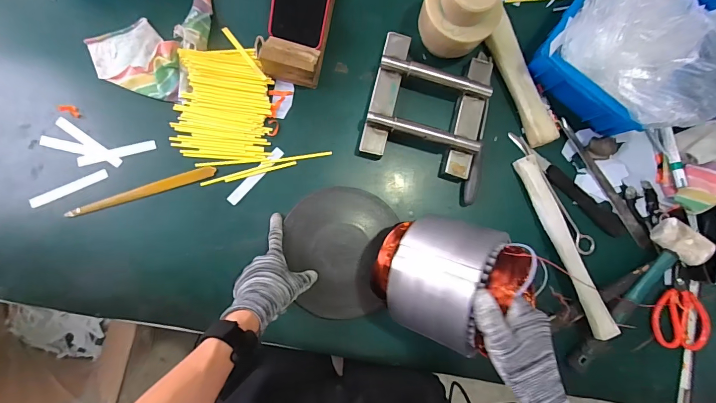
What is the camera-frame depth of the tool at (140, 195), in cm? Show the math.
Opposite edges: (64, 215), (216, 169)
Physical span parallel to the image plane ≈ 23.9 cm
Apparent span = √((216 − 64)² + (215 − 169)²) = 159 px
Focal length ≈ 350 px
Distance from the camera = focal length × physical span / apparent span = 350 × 23.9 / 159 = 52.6 cm
